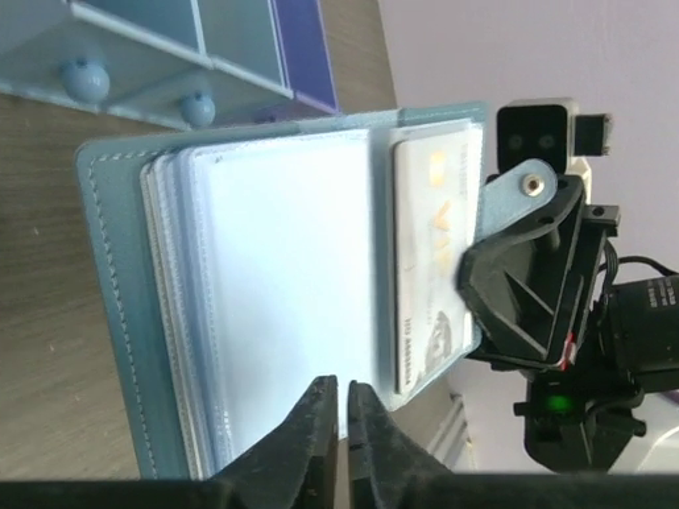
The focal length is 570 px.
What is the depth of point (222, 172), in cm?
12.6
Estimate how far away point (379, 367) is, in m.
0.191
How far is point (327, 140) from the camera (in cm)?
15.0
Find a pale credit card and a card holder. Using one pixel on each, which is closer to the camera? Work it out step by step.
Pale credit card: pixel (437, 161), depth ≈ 18.6 cm
Card holder: pixel (211, 361), depth ≈ 13.4 cm
Comparison: 13.4 < 18.6
Closer: card holder
